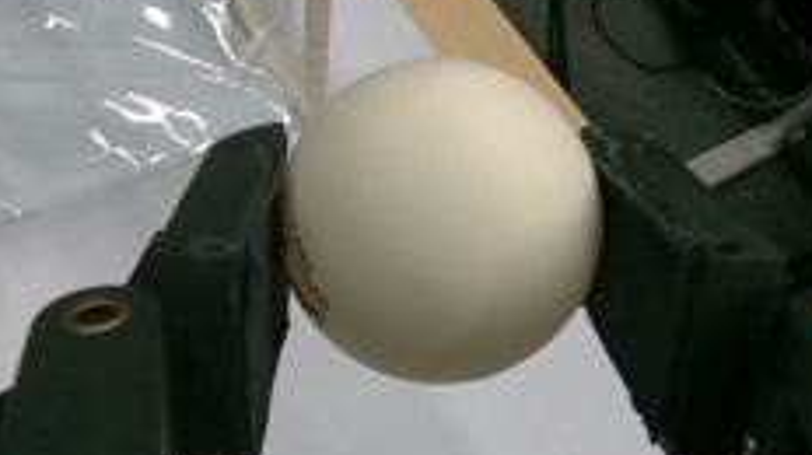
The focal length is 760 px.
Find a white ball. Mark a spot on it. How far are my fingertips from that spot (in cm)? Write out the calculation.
Where the fingertips would meet: at (430, 187), depth ≈ 11.2 cm
White ball: at (439, 194), depth ≈ 8.3 cm
Forward = object depth − fingertip depth = 8.3 − 11.2 = -2.9 cm
Right of the fingertips ≈ -0.1 cm
Down from the fingertips ≈ -0.1 cm
Total distance = √(forward² + right² + down²) = √((-2.9)² + (-0.1)² + (-0.1)²) = 2.9 cm
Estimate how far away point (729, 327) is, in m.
0.07
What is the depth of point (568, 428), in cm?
35.0
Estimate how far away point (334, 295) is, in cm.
8.6
